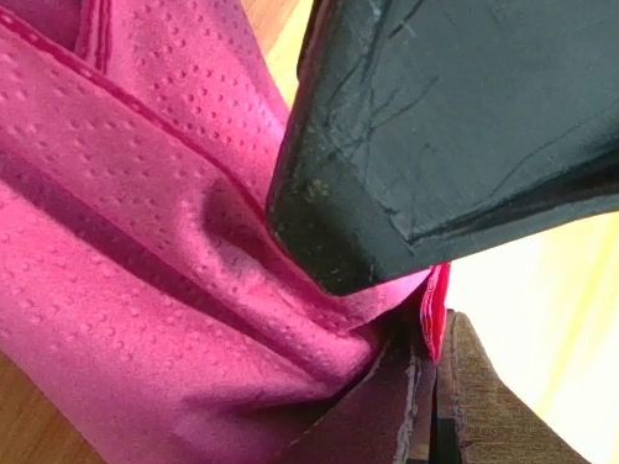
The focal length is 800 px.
The estimated depth of the spot at pixel x=172, y=365 from the camera is 101 millimeters.
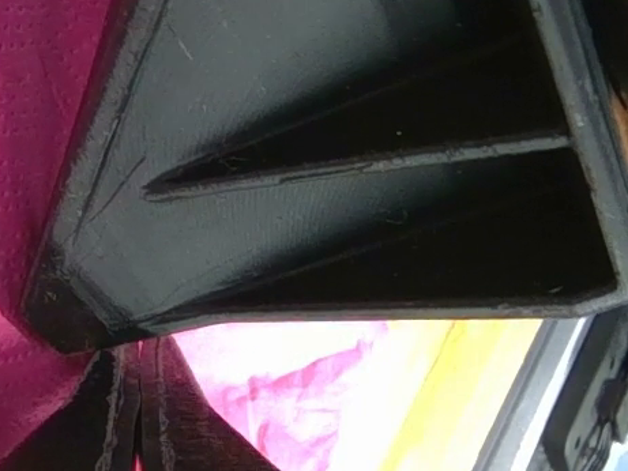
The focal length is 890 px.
The estimated depth of the spot at pixel x=625, y=244 from the camera is 95 millimeters.
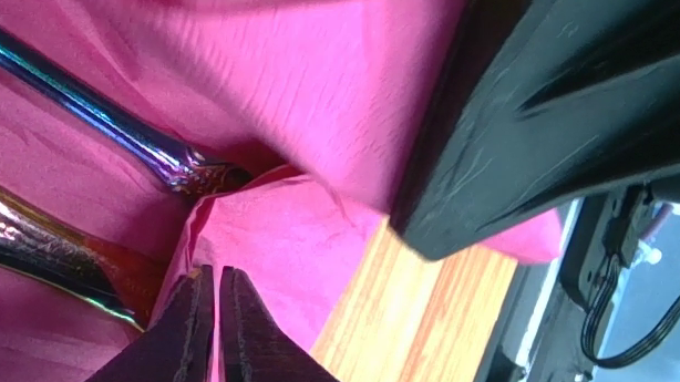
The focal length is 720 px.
The estimated depth of the spot at pixel x=24, y=40 from the camera is 111 millimeters.
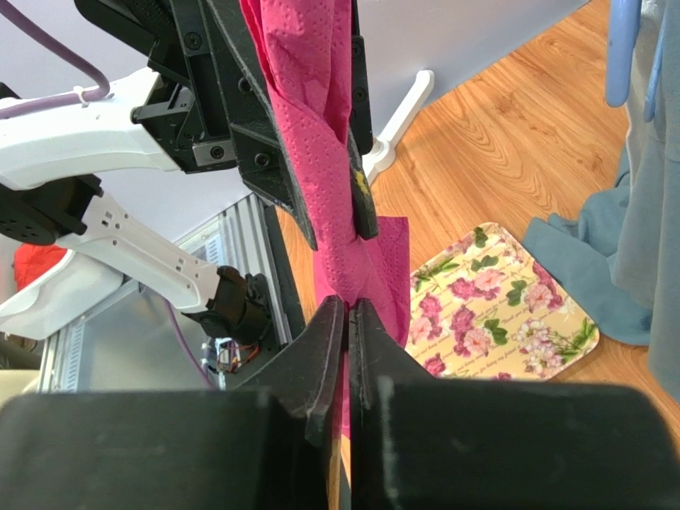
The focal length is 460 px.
The estimated depth of the spot at pixel x=321, y=90 from the camera is 123 millimeters.
